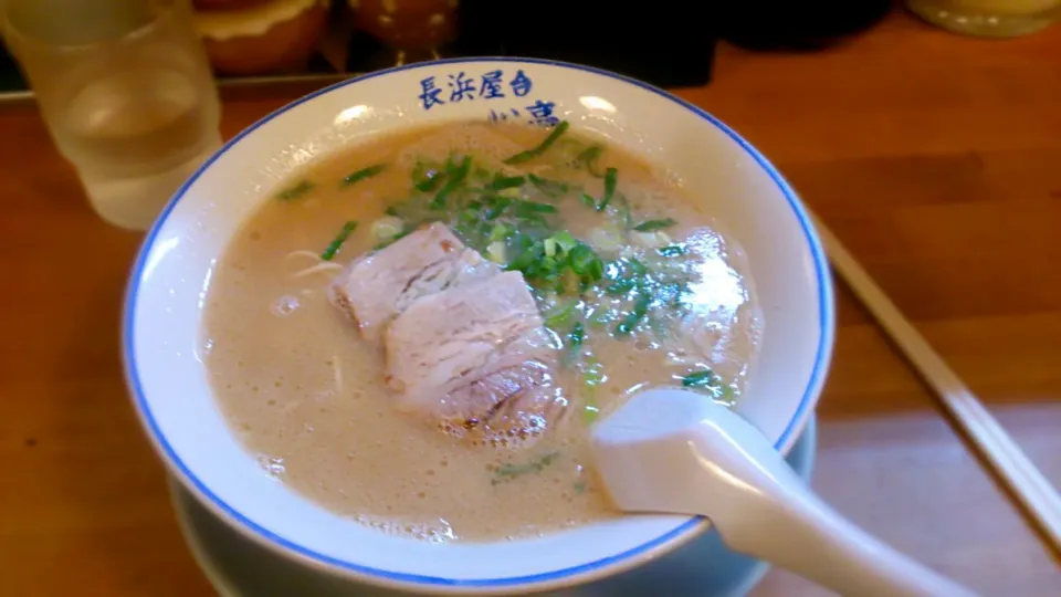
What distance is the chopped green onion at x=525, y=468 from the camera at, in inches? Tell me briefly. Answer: 13.0 inches from the camera.
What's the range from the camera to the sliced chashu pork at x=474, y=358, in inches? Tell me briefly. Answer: 13.9 inches.
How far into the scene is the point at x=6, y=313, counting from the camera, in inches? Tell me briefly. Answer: Maybe 16.6 inches.
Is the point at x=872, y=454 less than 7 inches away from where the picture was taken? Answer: No
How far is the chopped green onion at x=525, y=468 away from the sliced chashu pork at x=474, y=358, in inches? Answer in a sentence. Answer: I get 1.6 inches.
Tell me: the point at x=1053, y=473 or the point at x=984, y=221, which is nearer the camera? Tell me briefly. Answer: The point at x=1053, y=473, by the look of it.
